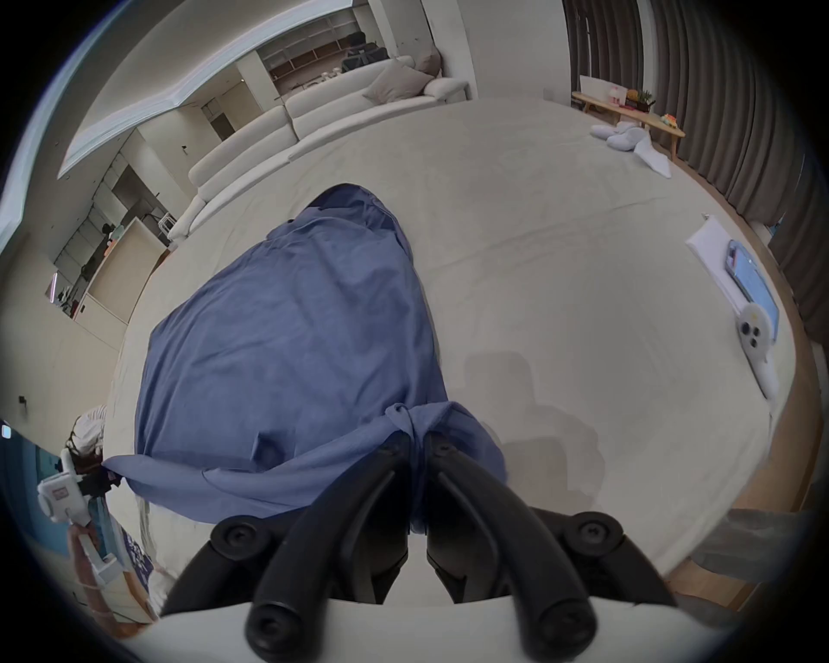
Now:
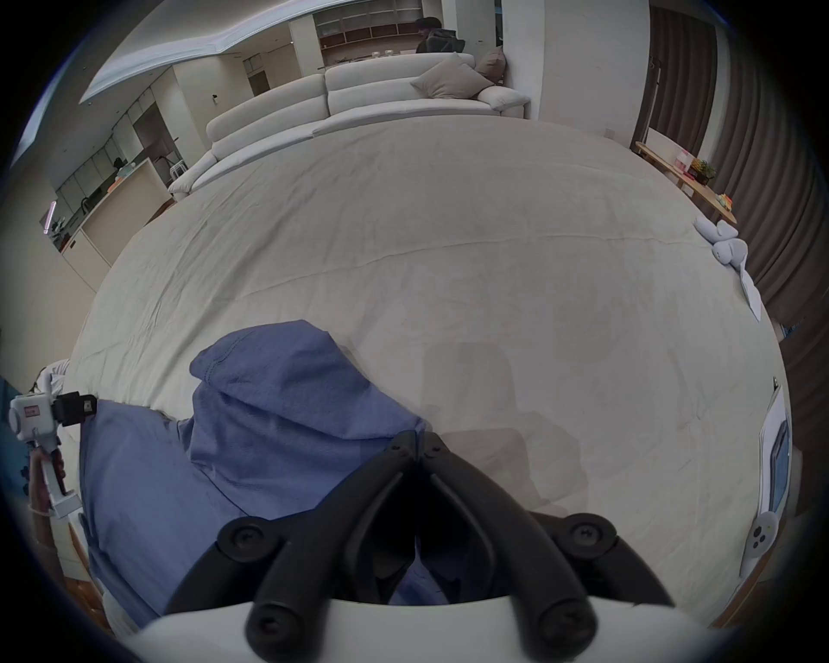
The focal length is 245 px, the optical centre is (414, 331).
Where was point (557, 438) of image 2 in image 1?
[446, 241]
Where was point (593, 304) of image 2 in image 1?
[468, 189]
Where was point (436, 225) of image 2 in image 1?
[379, 183]
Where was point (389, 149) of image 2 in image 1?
[349, 154]
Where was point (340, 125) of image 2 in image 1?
[310, 146]
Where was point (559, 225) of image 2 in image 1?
[453, 161]
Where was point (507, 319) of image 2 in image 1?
[415, 207]
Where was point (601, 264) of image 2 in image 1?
[479, 171]
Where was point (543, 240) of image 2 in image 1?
[440, 171]
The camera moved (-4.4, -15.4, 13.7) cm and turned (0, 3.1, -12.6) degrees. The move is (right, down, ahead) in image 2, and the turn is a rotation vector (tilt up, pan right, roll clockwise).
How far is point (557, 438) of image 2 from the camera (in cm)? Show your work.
In image 1: (446, 241)
Lens distortion: too large to triangulate
Estimated depth ≈ 12.2 cm
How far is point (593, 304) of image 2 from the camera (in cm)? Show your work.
In image 1: (468, 189)
Lens distortion: too large to triangulate
Estimated depth ≈ 16.2 cm
